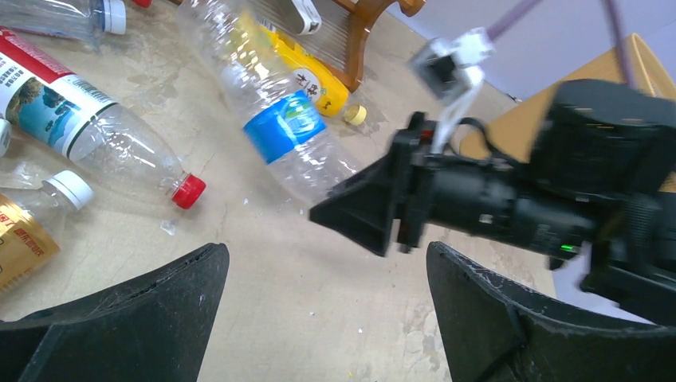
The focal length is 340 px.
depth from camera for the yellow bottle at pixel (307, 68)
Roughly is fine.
approximately 43 centimetres
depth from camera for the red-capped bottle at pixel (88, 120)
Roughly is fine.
approximately 27 centimetres
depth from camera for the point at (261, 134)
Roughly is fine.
approximately 28 centimetres
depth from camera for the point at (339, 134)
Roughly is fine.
approximately 51 centimetres
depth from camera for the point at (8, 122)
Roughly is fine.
approximately 26 centimetres
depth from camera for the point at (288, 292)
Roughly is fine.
approximately 39 centimetres
